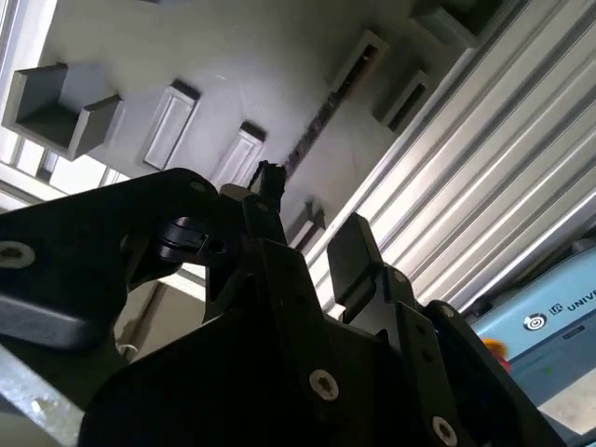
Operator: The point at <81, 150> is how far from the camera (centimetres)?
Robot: ~20.9 cm
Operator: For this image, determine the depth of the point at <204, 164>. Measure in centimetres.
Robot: ~24.3 cm
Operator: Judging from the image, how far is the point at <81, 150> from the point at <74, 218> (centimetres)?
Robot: ~15.9 cm
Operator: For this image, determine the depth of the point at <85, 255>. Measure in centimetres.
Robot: ~7.0 cm
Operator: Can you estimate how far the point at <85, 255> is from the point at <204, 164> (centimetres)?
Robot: ~18.0 cm
